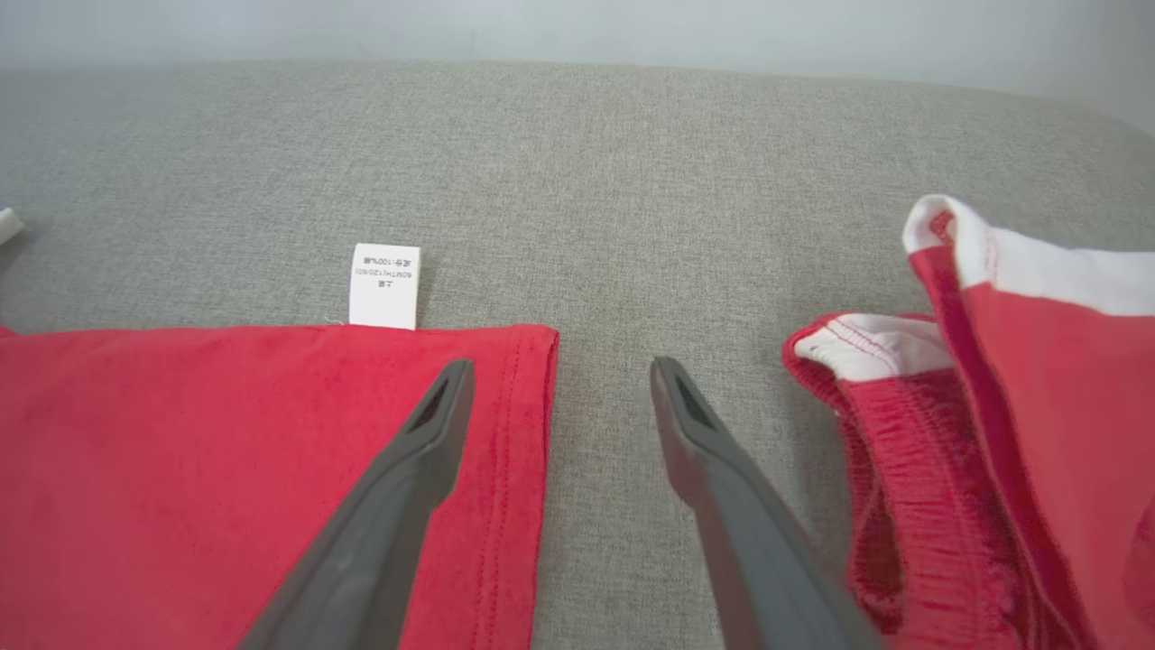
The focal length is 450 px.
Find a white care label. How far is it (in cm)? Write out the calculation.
Location: (386, 264)
Edge pixels: (381, 326), (387, 245)
Size in the image = √((387 − 381)² + (326 − 245)²) = 81 px
Real size ≈ 3.1 cm
Depth = focal length × real size ÷ size in the image = 450 × 3.1 ÷ 81 = 17.2 cm
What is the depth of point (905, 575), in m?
0.10
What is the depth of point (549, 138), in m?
0.23
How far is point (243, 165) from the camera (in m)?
0.22
